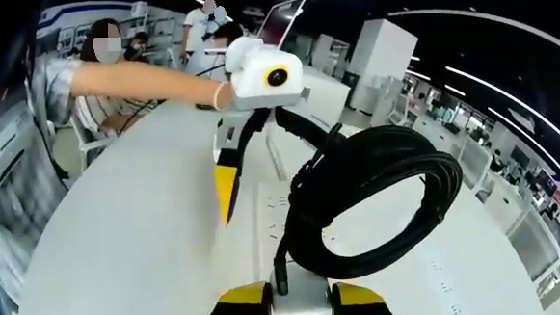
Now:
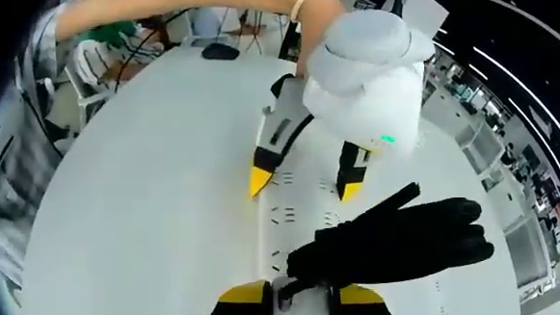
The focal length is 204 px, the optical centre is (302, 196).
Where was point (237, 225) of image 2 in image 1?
[238, 243]
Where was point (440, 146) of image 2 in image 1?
hidden
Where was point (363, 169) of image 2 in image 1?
hidden
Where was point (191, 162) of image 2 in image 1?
[193, 192]
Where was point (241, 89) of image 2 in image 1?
hidden
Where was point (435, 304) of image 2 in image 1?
[445, 303]
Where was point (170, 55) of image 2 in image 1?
[166, 104]
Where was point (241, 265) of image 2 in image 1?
[243, 277]
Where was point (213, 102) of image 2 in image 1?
[209, 144]
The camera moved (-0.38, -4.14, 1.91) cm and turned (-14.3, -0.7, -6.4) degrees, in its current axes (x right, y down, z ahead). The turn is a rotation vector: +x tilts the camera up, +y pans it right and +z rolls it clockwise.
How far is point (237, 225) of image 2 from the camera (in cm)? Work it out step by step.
In image 1: (238, 243)
Lens distortion: small
Without the rotation = (238, 243) rotated by (14.3, 0.7, 6.4) degrees = (240, 184)
Parallax in y = 184 - 225 = -41 px
Pixels from centre = 184 - 196 = -12 px
Depth = (focal length * move down - pixels from centre * move ahead) / parallax = (204 * (-4.14) - (-12) * 1.91) / (-41) = (-844.56 - (-22.92)) / (-41) = -821.64 / (-41) = 20.0 cm
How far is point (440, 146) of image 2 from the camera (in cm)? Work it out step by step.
In image 1: hidden, so can't triangulate
Depth by eye ~ 57.2 cm
